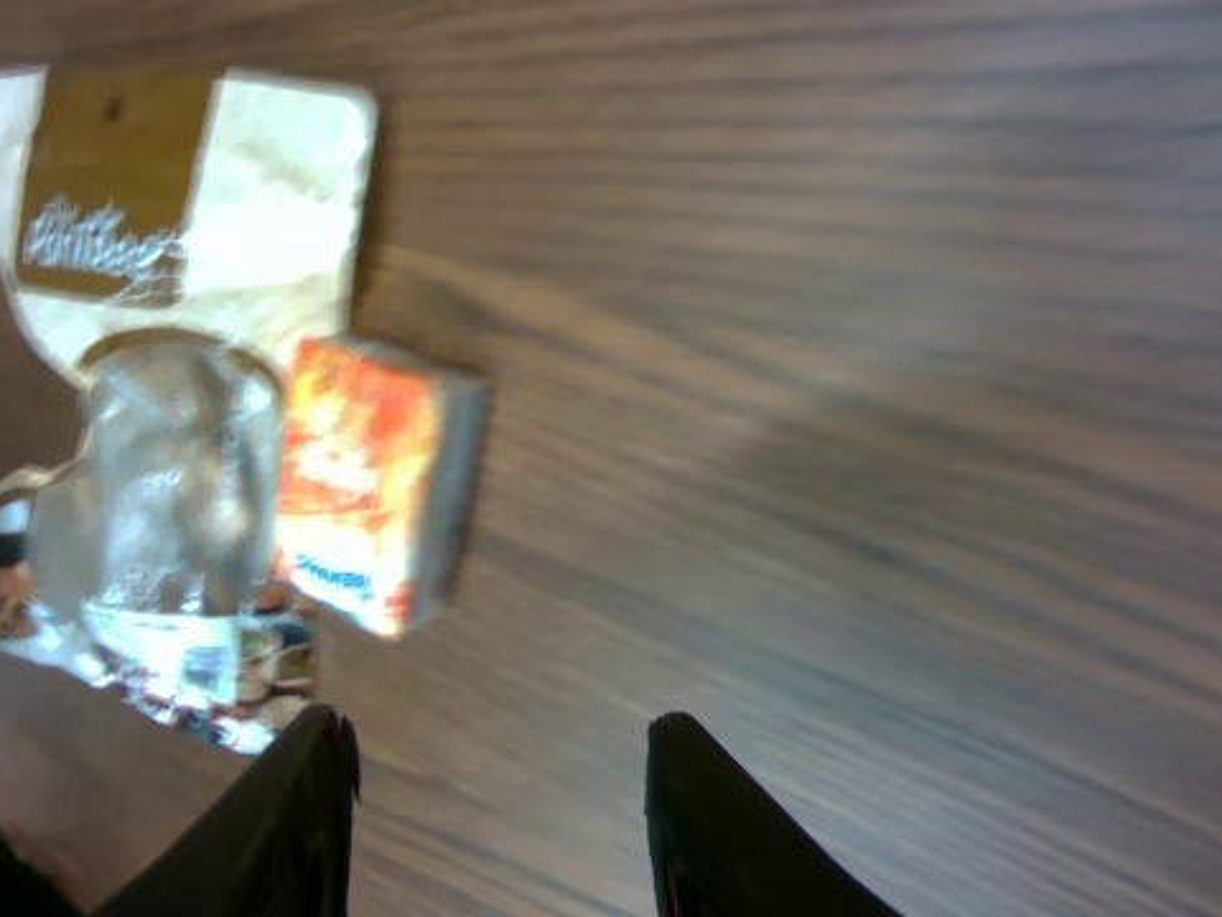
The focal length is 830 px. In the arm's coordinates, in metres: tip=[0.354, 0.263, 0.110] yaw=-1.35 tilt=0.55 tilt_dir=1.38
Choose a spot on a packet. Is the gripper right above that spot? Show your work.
Packet: pixel (383, 411)
Spot straight below the gripper: (769, 510)
Gap right in the picture ≈ -0.094 m
Gap up in the picture ≈ 0.019 m
Picture right, in the arm's axes = (cos(yaw), sin(yaw)) = (cos(-1.35), sin(-1.35)) = (0.219, -0.976)
Picture up, in the arm's axes = (-sin(yaw), cos(yaw)) = (0.976, 0.219)
Move = gap right · picture right + gap up · picture up = -0.094 · (0.219, -0.976) + 0.019 · (0.976, 0.219) = (-0.002, 0.096) m
Goal = tip + move = (0.354, 0.263) + (-0.002, 0.096) = (0.352, 0.359) m
Length of the move = √((-0.002)² + 0.096²) = 0.096 m
Lined up (within 0.02 m)? 0.096 ≥ 0.02, so no
